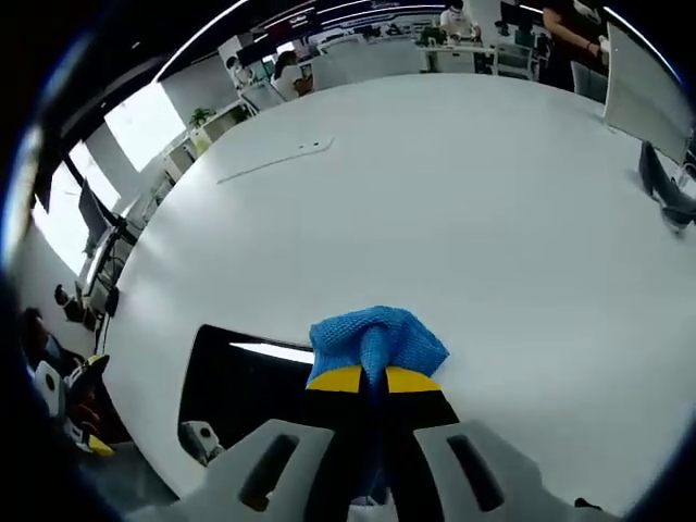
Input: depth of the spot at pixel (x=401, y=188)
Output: It's about 0.254 metres away.
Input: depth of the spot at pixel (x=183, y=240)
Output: It's about 0.350 metres away.
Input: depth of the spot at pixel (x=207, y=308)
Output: It's about 0.233 metres away.
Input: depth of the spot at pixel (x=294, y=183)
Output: It's about 0.326 metres away.
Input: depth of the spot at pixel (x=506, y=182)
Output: It's about 0.223 metres away.
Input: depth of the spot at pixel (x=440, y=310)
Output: It's about 0.167 metres away.
